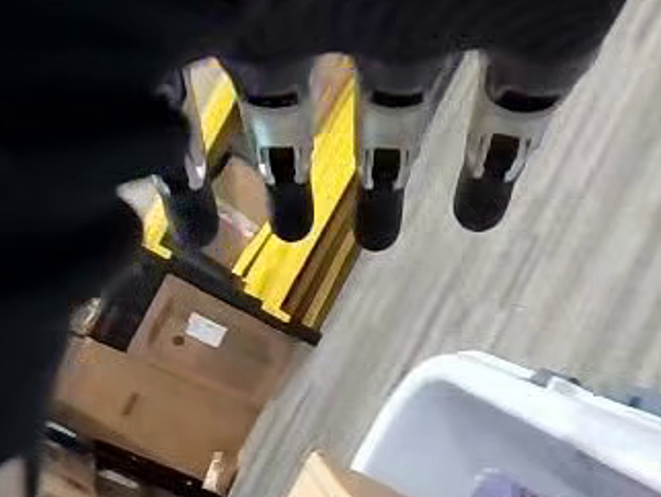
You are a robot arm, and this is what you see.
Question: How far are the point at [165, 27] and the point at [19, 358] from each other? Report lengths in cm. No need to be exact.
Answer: Roughly 4 cm in a straight line.

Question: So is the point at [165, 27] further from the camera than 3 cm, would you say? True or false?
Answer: true

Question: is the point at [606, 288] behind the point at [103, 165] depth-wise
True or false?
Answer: true

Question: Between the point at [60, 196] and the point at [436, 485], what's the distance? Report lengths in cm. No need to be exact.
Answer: roughly 33 cm

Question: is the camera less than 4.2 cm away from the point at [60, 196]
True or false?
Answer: false

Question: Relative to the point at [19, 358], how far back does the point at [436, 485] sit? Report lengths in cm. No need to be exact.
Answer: That's about 28 cm.

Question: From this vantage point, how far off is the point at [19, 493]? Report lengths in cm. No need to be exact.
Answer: Estimated at 8 cm.

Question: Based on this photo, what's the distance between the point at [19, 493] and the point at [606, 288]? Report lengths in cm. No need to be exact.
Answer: roughly 99 cm

